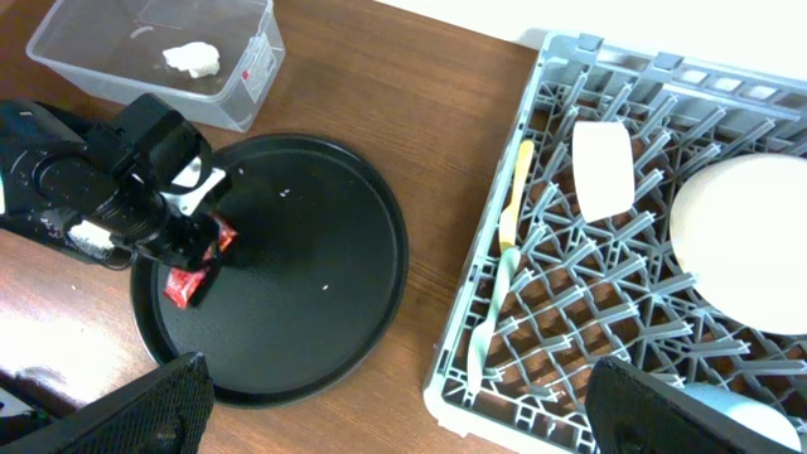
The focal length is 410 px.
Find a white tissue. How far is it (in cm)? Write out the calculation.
Pixel: (194, 57)
Endpoints: (165, 59), (217, 59)
Size in pixels = 217 - 165 = 52 px
Actual size ~ 7.5 cm
Depth = focal length * actual size / size in pixels = 410 * 7.5 / 52 = 59.1 cm
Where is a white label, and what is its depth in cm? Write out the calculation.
Pixel: (259, 69)
Endpoints: (250, 96), (267, 39)
Size in pixels = sqrt((267 - 250)**2 + (96 - 39)**2) = 59 px
Actual size ~ 8.4 cm
Depth = focal length * actual size / size in pixels = 410 * 8.4 / 59 = 58.4 cm
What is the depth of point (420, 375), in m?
0.484
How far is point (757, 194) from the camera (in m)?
0.419
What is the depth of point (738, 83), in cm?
49.7
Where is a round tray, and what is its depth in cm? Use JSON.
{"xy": [293, 315], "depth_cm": 51.7}
